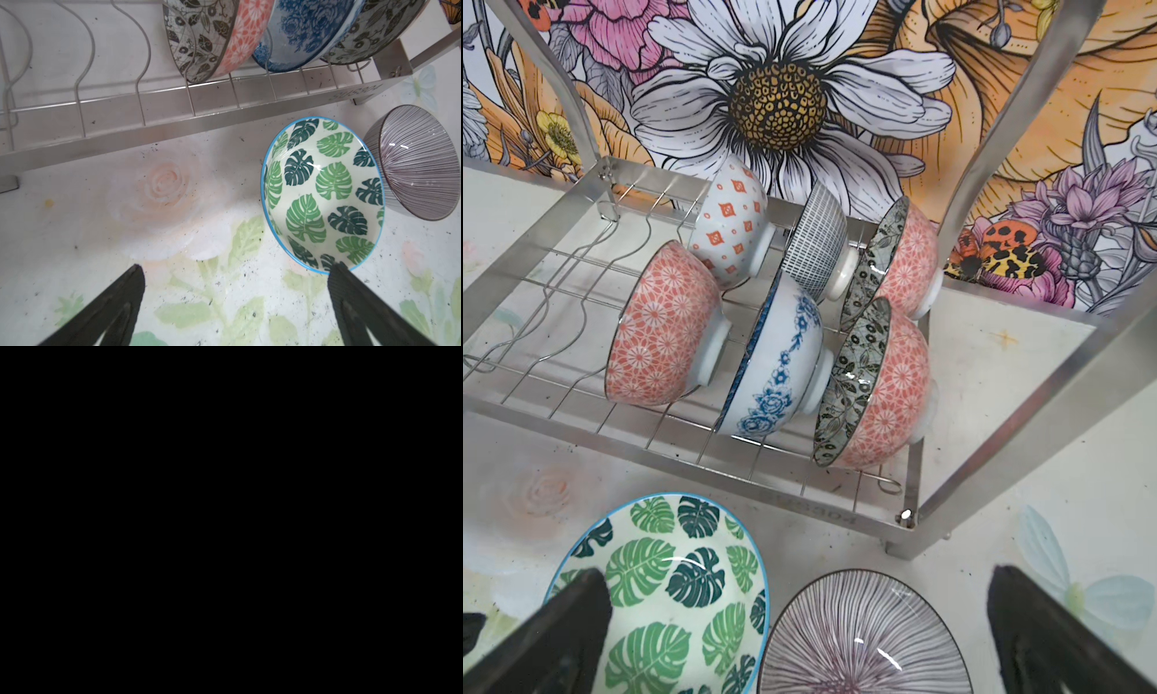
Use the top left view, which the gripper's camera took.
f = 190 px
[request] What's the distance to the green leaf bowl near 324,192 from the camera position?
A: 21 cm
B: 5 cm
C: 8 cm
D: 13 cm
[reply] A
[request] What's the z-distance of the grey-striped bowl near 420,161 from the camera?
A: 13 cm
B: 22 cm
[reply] B
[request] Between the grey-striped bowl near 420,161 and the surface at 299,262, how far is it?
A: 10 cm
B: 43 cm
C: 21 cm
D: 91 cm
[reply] C
